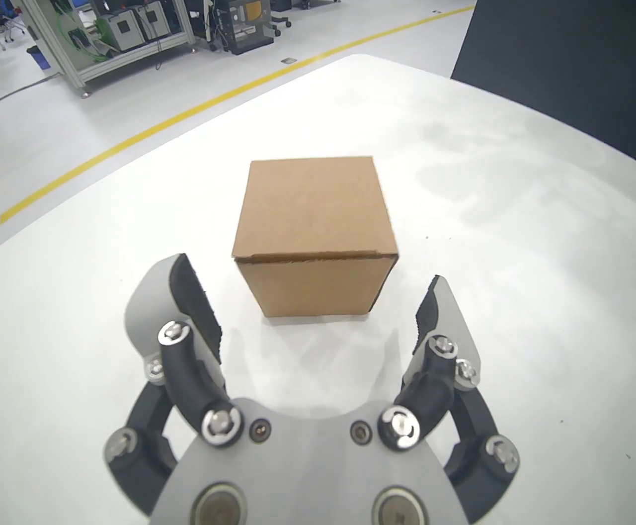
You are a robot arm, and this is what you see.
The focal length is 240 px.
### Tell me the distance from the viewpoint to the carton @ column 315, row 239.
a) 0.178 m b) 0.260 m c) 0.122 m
c)

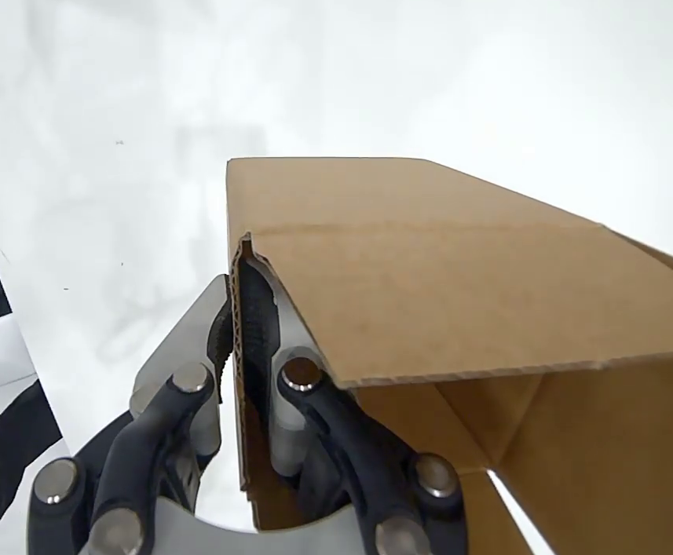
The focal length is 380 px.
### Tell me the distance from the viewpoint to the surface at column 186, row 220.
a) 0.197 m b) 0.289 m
b)

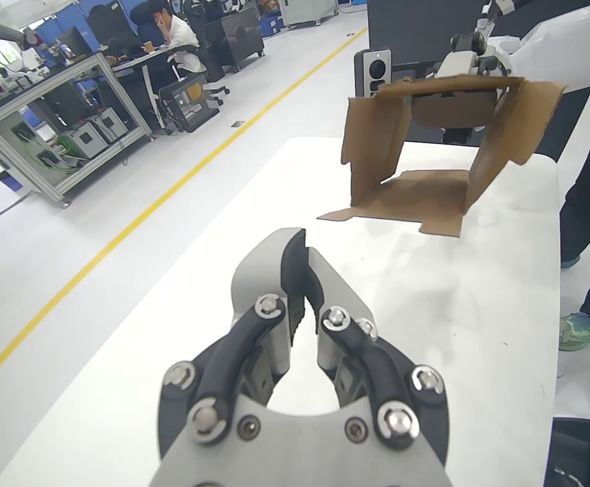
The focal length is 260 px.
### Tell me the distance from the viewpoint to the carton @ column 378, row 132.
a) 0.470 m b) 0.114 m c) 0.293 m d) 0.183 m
d)

